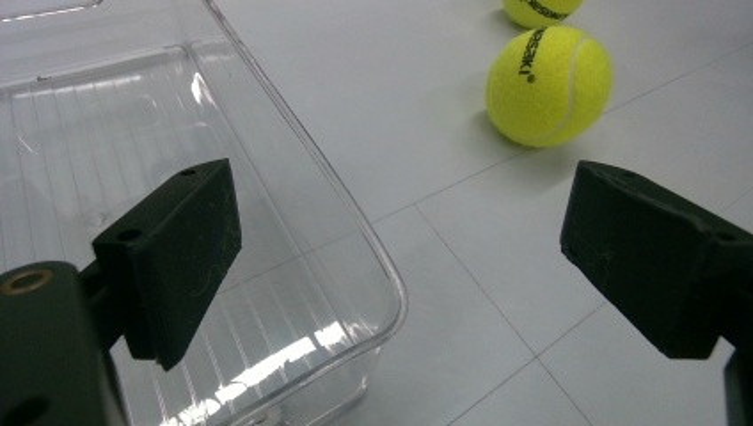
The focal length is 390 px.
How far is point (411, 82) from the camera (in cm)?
25.8
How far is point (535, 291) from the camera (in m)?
0.176
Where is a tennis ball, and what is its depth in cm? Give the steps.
Position in the image: (549, 73)
Edges: (547, 27), (547, 146)
Size in pixels = 146 - 27 = 119 px
True size ≈ 6.2 cm
Distance = focal length · true size / size in pixels = 390 · 6.2 / 119 = 20.3 cm
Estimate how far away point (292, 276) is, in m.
0.168
